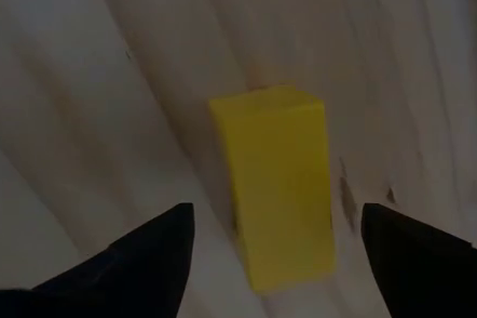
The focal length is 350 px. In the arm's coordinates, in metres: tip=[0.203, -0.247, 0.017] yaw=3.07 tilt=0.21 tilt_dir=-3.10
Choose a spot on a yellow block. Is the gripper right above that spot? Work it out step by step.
Yellow block: pixel (276, 182)
Spot straight below the gripper: (280, 217)
Offset right in the picture ≈ -0.004 m
Offset up in the picture ≈ 0.016 m
Picture right, in the arm's axes = (cos(yaw), sin(yaw)) = (cos(3.07), sin(3.07)) = (-0.997, 0.072)
Picture up, in the arm's axes = (-sin(yaw), cos(yaw)) = (-0.072, -0.997)
Move = offset right × picture right + offset up × picture up = -0.004 × (-0.997, 0.072) + 0.016 × (-0.072, -0.997) = (0.003, -0.016) m
Target = tip + move = (0.203, -0.247) + (0.003, -0.016) = (0.206, -0.263) m
Length of the move = √(0.003² + (-0.016)²) = 0.016 m
Lined up (within 0.02 m)? 0.016 < 0.02, so yes
